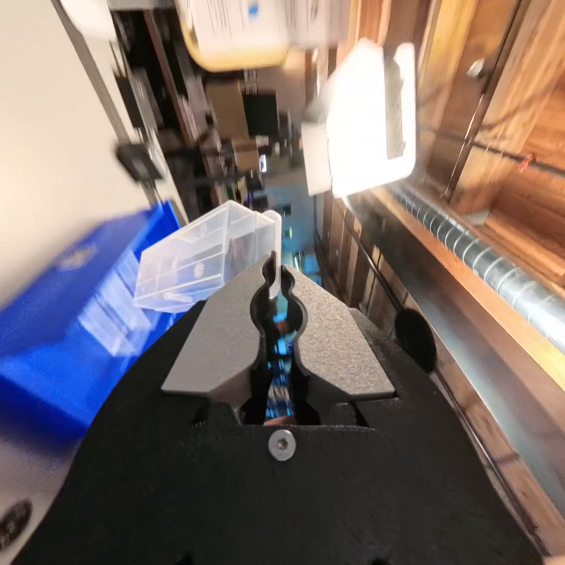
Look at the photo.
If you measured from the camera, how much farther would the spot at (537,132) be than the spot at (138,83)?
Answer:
1.51 metres
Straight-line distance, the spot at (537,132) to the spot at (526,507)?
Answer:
3.65 metres
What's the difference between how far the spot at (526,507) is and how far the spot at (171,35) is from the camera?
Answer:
1.17 metres
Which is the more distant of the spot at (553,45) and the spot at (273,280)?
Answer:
The spot at (553,45)
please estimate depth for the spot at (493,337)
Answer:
1.91 metres
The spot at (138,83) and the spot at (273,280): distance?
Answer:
0.63 metres
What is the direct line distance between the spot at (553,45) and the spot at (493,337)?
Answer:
2.15 metres
